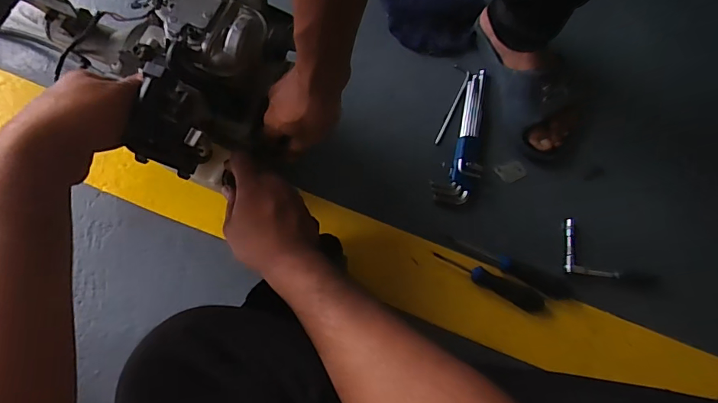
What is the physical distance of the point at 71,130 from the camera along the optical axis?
31.6 cm

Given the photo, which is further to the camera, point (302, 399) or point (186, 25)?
point (186, 25)

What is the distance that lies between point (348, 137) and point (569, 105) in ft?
1.064

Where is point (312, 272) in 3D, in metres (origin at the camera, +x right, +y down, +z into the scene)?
(-0.041, 0.062, 0.385)

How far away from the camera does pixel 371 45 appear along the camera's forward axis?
0.686 m

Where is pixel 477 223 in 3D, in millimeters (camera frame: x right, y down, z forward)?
(167, 31, 621)

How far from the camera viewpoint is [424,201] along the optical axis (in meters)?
0.620

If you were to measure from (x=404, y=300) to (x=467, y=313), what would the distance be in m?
0.087

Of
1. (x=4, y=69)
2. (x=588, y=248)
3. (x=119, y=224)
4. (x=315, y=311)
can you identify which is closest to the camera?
(x=315, y=311)

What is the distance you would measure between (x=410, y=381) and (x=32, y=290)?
9.88 inches

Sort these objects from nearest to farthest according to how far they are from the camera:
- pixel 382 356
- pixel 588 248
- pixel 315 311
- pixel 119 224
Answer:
1. pixel 382 356
2. pixel 315 311
3. pixel 119 224
4. pixel 588 248

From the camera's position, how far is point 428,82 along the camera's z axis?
687 millimetres

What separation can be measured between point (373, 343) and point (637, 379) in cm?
47.3

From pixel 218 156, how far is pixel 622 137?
56.0 centimetres

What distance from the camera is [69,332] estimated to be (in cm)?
29.3

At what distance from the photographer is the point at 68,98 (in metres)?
0.322

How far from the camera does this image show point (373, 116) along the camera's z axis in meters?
0.624

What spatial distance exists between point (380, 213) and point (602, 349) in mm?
363

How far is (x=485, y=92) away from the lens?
0.694 m

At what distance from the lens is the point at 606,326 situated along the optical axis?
2.018 ft

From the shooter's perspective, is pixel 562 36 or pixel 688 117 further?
pixel 562 36

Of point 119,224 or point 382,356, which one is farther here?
point 119,224

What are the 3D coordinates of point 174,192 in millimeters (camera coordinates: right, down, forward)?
(-251, -12, 601)
